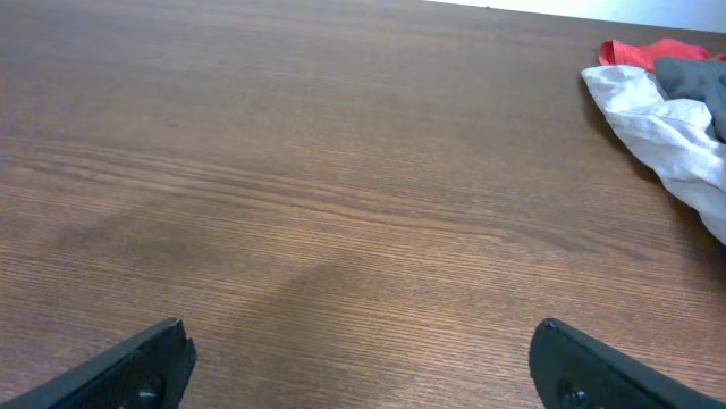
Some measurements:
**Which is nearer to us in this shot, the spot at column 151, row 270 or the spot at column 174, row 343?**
the spot at column 174, row 343

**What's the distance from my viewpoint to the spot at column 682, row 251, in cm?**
27cm

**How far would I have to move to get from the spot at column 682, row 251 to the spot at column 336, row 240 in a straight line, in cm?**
25cm

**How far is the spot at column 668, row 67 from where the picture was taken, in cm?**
36cm

